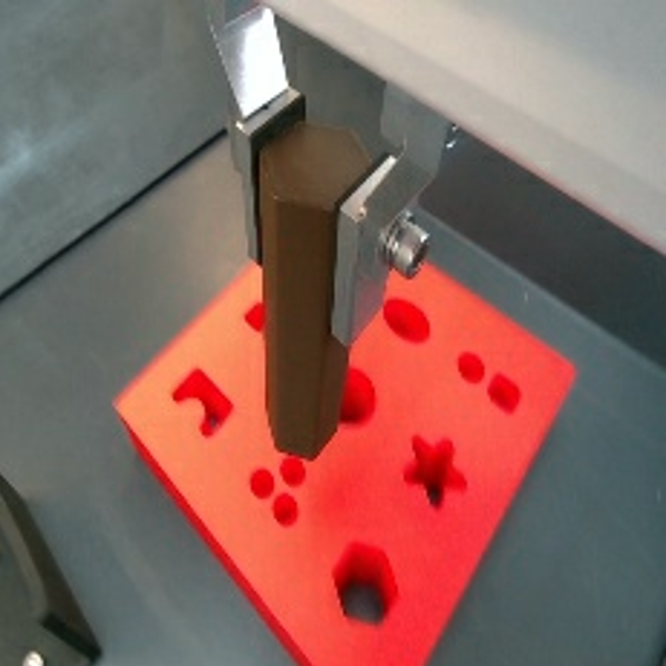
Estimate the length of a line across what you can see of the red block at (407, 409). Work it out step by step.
True span ≈ 23.1 cm
Edge pixels: (238, 579), (501, 316)
Span in the image = √((501 − 238)² + (579 − 316)²) = 372 px
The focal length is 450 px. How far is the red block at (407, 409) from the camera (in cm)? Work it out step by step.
Depth = focal length × true span / span in the image = 450 × 23.1 / 372 = 27.9 cm
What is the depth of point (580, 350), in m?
0.373
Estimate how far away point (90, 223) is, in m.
0.472
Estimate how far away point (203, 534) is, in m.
0.304
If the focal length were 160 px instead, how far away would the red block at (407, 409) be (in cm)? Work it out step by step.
Depth = focal length × true span / span in the image = 160 × 23.1 / 372 = 9.9 cm
